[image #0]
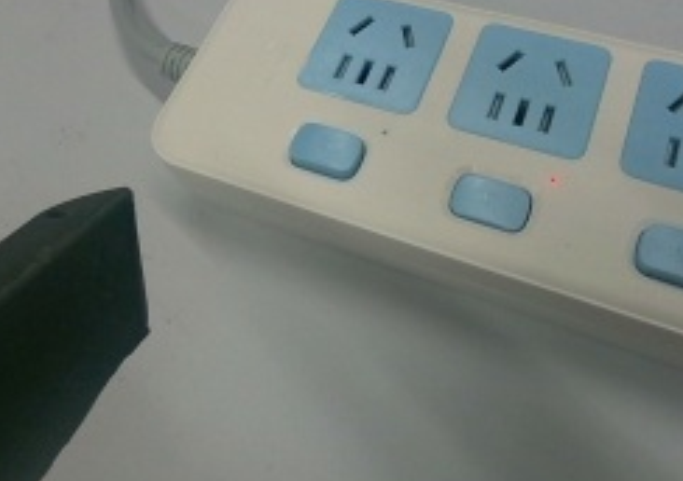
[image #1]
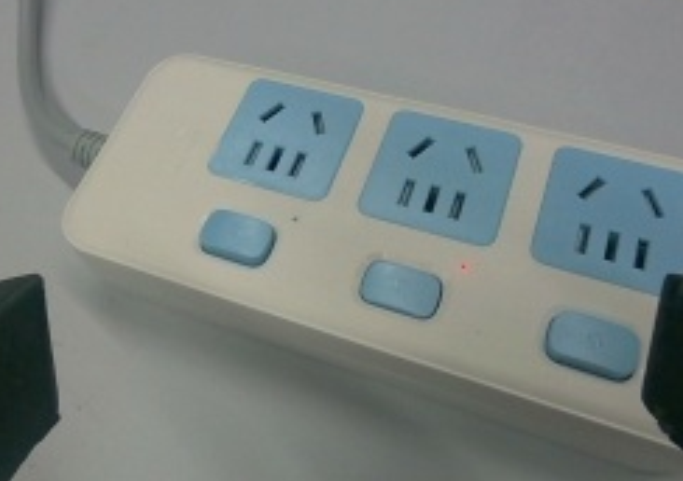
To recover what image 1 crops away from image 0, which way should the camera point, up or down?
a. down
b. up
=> a. down
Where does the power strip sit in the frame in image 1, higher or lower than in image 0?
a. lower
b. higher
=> a. lower
